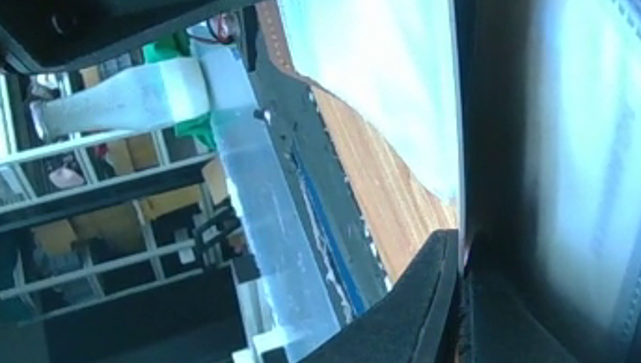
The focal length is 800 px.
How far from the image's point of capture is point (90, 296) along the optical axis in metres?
5.28

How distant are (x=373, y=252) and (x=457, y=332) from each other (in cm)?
21.1

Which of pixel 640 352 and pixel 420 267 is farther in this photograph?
pixel 420 267

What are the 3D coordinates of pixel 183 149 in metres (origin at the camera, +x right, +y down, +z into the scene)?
(-0.741, -0.187, 4.814)

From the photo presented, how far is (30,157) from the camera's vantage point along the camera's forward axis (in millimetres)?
4570

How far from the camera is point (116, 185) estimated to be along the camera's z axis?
4.79 meters

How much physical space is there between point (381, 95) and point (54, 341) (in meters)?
5.34

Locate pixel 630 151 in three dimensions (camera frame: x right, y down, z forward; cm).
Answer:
(3.5, -0.3, 8.6)

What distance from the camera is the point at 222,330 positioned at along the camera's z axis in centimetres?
505.8

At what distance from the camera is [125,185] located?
15.861ft

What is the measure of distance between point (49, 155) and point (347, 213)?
14.797 ft

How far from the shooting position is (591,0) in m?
0.09

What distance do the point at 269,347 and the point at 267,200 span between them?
0.975 ft

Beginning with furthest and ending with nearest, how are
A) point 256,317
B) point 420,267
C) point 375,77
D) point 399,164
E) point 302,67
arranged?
point 256,317 > point 399,164 > point 302,67 > point 375,77 > point 420,267

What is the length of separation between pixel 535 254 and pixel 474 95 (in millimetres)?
27

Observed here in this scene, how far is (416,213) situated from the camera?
0.782 feet

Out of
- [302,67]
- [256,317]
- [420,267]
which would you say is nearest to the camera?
[420,267]

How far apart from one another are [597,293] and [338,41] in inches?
3.81

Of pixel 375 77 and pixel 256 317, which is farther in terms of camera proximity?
pixel 256 317

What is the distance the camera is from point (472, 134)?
0.13 metres

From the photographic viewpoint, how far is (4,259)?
17.068ft

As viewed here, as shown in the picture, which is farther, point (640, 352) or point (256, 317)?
point (256, 317)

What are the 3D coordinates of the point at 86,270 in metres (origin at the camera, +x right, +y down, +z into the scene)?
(-1.347, 0.525, 5.221)
